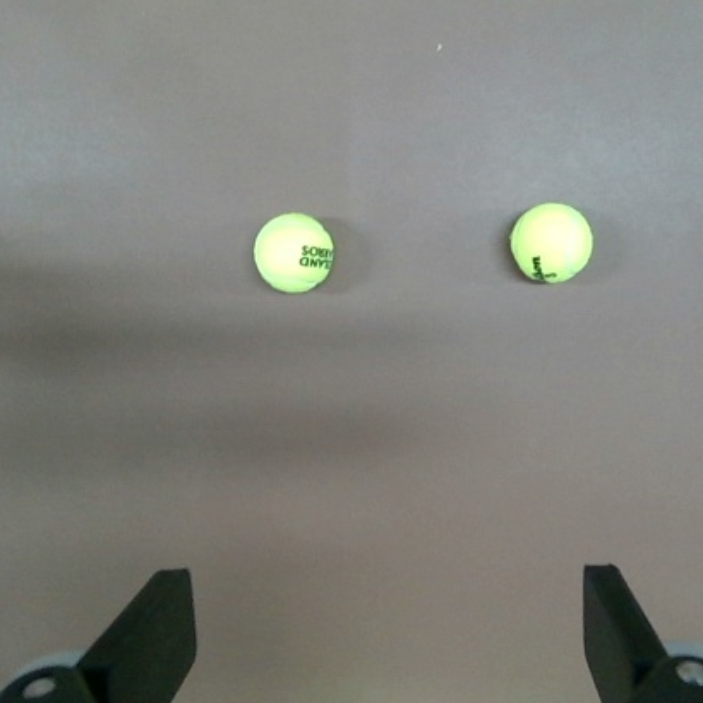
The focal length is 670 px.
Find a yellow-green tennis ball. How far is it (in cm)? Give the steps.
Pixel: (294, 249)
Opposite edges: (254, 252), (333, 252)
Size in the image = 333 - 254 = 79 px
Real size ~ 6.5 cm
Depth = focal length * real size / size in the image = 670 * 6.5 / 79 = 55.1 cm
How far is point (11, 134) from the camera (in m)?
0.599
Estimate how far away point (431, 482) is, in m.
0.638
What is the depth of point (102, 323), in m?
0.624
